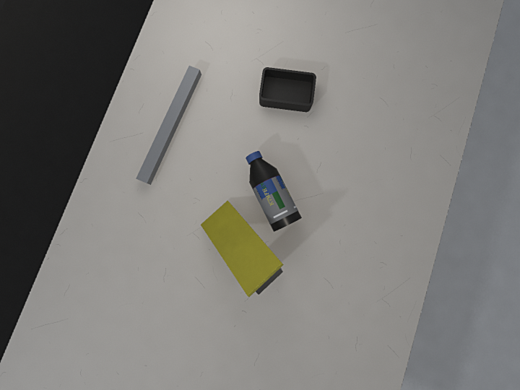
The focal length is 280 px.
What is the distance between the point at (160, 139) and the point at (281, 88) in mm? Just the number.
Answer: 266
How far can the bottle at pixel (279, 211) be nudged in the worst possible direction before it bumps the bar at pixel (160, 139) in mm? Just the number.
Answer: 160
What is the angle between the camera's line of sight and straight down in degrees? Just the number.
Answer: 7
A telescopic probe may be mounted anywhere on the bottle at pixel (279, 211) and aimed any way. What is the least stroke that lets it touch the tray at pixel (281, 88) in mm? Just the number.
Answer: 103
